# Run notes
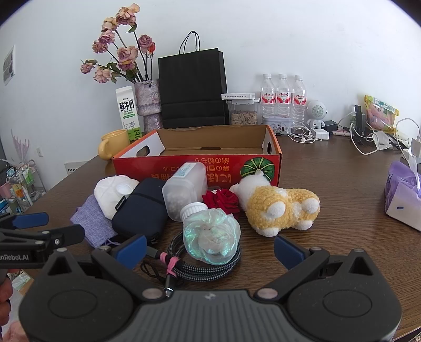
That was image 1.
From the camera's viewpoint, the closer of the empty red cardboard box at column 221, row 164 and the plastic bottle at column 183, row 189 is the plastic bottle.
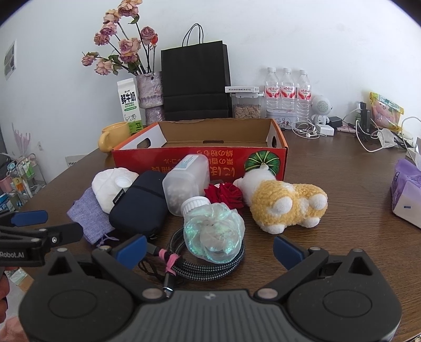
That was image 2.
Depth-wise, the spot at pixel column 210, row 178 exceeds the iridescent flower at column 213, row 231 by 148mm.
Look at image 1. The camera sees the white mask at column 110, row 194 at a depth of 288mm.
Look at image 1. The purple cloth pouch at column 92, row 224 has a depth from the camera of 247mm.
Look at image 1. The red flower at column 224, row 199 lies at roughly 273mm from the camera.
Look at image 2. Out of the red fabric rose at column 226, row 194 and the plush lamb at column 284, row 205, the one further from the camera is the red fabric rose.
